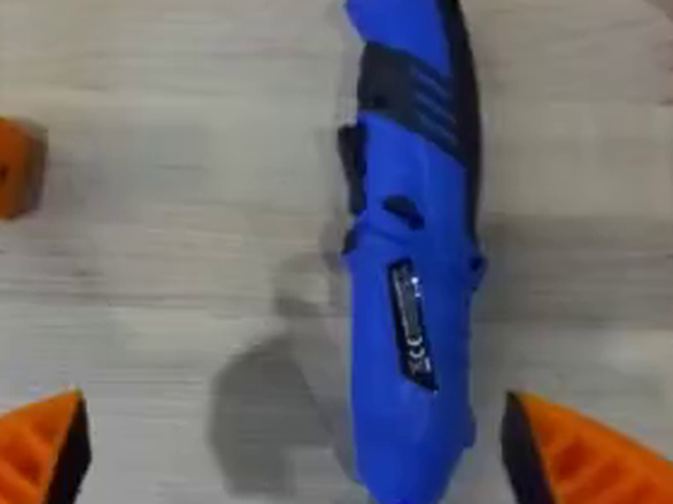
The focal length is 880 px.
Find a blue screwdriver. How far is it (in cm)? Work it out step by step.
Position in the image: (411, 143)
Endpoints: (345, 267), (483, 264)
Size in the image = sqrt((483 - 345)^2 + (267 - 264)^2) = 138 px
Actual size ≈ 5.3 cm
Depth = focal length * actual size / size in the image = 880 * 5.3 / 138 = 33.8 cm
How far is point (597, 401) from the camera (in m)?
0.370
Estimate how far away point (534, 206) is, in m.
0.364
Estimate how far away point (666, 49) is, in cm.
35.5
